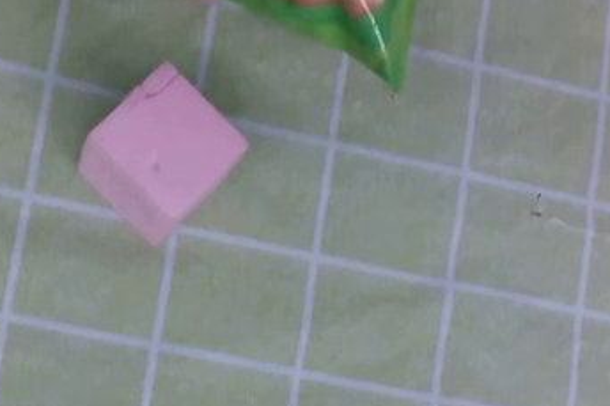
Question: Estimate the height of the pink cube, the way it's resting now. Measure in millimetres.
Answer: Approximately 35 millimetres.

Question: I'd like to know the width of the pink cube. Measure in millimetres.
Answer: Approximately 45 millimetres.

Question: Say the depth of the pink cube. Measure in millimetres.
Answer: Approximately 314 millimetres.

